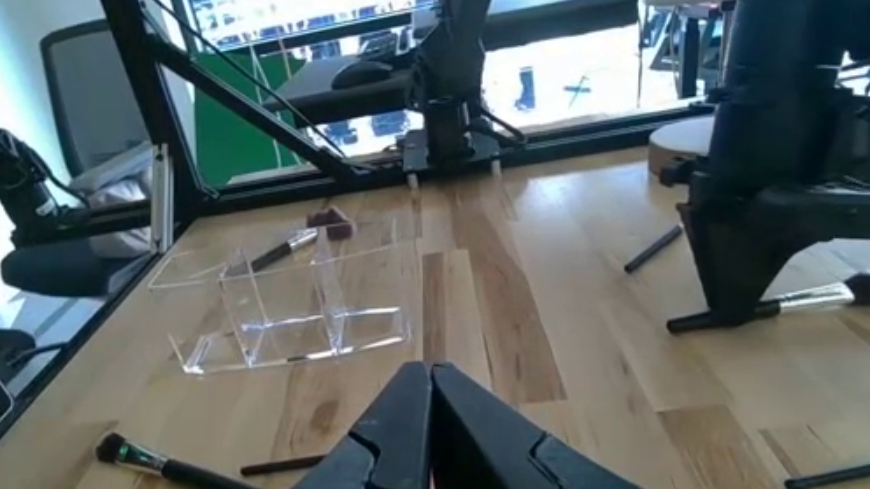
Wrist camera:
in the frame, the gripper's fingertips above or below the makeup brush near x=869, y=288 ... below
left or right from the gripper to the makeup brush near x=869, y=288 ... right
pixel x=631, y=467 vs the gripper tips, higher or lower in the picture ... lower
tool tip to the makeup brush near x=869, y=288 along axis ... 24.7 centimeters
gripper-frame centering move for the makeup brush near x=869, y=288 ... right: 30.4 centimeters / down: 7.4 centimeters
